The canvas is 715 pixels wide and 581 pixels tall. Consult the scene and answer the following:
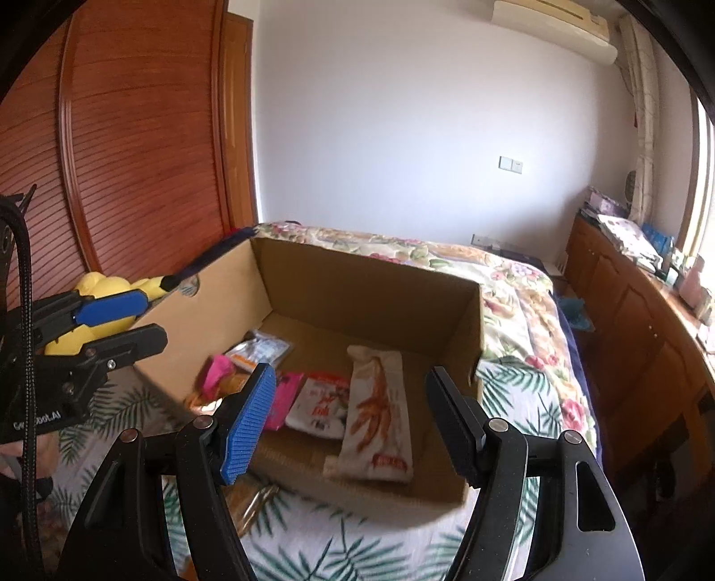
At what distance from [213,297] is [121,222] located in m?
0.724

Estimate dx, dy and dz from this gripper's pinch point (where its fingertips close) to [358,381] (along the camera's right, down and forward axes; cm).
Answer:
(0.8, 5.8, 16.6)

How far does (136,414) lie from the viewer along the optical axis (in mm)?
244

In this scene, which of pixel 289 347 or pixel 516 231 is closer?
pixel 289 347

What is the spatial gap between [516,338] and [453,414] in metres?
0.821

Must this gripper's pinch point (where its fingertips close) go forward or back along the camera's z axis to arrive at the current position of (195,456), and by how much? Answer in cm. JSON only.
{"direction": "back", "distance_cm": 7.2}

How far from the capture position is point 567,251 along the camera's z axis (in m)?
1.532

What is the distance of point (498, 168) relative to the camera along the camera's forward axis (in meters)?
1.493

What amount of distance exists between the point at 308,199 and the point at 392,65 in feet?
3.990

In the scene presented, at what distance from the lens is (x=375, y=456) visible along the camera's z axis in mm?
225

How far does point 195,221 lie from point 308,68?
1.423m

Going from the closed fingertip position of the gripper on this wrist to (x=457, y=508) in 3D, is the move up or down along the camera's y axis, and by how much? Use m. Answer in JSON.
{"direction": "down", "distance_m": 0.074}

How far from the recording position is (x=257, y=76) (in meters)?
1.542

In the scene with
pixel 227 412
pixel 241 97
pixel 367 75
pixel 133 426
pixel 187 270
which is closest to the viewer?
pixel 227 412

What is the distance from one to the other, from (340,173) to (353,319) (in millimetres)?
1767

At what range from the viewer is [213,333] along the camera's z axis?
0.311 meters

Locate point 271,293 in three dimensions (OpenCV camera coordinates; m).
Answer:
(-0.118, -0.004, 0.401)

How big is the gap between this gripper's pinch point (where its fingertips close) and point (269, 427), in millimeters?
164

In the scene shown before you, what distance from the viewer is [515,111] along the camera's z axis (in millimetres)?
1226

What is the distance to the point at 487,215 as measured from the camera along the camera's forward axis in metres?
1.699

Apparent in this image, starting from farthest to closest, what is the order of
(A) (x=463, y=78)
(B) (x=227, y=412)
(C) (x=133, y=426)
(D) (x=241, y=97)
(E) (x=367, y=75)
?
(D) (x=241, y=97) > (E) (x=367, y=75) > (A) (x=463, y=78) > (C) (x=133, y=426) > (B) (x=227, y=412)

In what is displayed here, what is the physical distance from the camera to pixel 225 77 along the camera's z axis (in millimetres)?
829

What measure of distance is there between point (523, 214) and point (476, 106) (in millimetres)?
809

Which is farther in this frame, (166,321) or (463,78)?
(463,78)

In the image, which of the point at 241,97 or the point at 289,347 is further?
the point at 241,97

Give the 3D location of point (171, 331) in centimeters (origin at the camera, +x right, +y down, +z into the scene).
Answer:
(-19.3, 3.8, 25.1)

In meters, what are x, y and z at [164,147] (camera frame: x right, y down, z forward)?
(-0.676, -0.543, 0.724)
